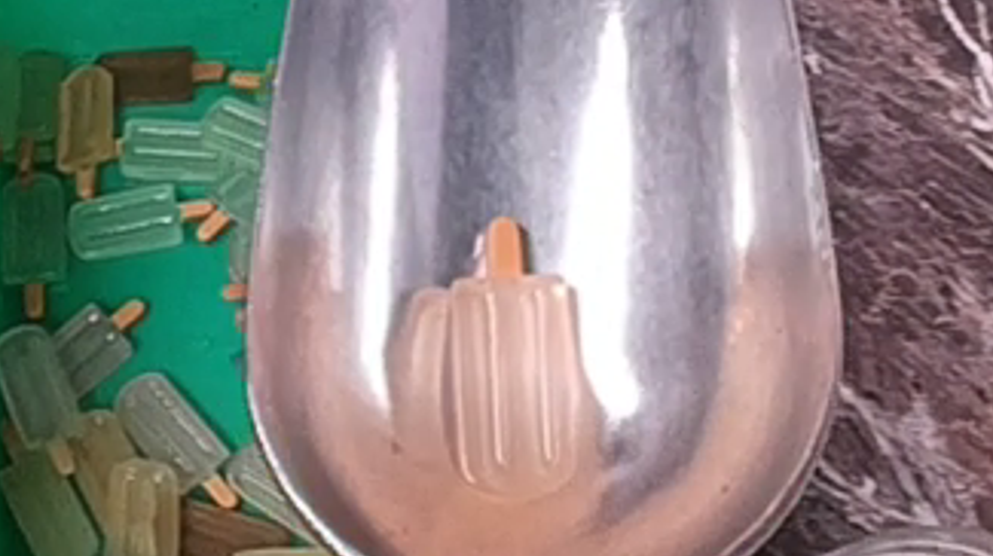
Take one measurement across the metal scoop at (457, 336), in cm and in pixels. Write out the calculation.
True span ~ 5.7 cm
Endpoints: (249, 336), (838, 336)
Apparent span = 838 - 249 = 589 px
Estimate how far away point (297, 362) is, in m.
0.097
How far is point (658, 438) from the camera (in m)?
0.097
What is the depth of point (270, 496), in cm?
21.0
